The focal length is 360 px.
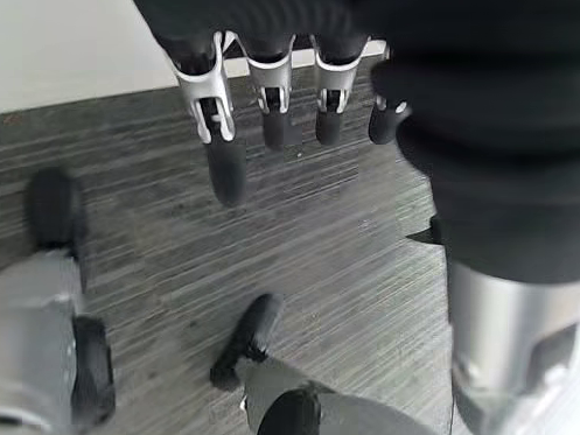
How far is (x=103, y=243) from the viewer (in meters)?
0.60

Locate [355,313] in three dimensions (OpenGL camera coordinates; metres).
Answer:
(0.151, -0.223, -0.828)

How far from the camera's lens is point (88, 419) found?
267 mm

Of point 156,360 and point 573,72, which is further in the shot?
point 156,360

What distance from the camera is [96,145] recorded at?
0.59 metres

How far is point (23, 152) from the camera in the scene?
556mm

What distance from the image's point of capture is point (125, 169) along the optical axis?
612 millimetres

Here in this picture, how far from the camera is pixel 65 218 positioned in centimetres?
55.9

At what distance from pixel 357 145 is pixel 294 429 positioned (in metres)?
0.59

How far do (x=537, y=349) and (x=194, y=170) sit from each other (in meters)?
0.64

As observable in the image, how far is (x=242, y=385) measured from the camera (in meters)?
0.70

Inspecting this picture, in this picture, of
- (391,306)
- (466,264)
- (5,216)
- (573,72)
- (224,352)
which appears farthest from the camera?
(391,306)

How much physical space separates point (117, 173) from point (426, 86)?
62.7cm

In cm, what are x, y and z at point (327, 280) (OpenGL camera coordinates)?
(8.2, -13.9, -79.1)

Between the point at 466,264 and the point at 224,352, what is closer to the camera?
the point at 466,264

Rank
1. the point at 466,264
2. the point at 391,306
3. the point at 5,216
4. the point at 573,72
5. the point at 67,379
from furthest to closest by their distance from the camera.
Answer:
the point at 391,306 > the point at 5,216 > the point at 67,379 > the point at 466,264 > the point at 573,72

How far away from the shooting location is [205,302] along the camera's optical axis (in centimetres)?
67.6

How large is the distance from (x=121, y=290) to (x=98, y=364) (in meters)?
0.36

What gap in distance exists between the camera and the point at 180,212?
25.64 inches

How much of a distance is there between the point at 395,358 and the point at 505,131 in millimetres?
944

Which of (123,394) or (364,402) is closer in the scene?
(364,402)

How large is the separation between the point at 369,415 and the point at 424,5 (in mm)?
366

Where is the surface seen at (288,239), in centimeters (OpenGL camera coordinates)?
(-0.3, -4.5, -74.5)
